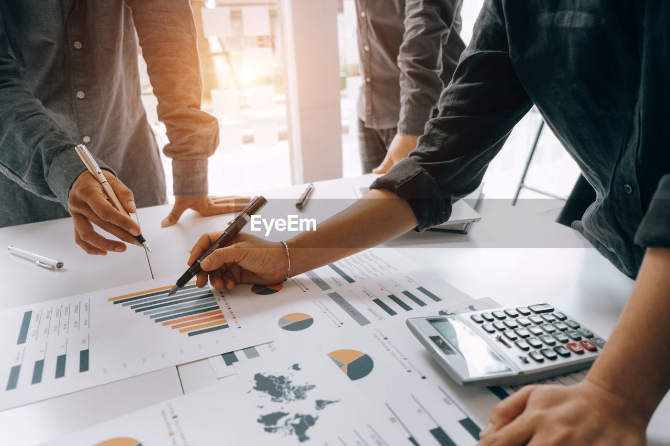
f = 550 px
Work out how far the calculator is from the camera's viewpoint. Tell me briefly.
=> Somewhere near 0.520 meters.
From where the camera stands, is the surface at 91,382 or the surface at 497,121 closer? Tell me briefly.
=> That's the surface at 91,382.
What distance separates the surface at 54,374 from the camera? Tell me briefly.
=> Looks like 0.528 meters.
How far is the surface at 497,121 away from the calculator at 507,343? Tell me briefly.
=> About 0.302 meters.
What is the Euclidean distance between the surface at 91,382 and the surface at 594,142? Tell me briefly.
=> It's about 0.573 meters.
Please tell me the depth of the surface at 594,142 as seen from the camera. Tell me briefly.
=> Close to 0.607 meters.
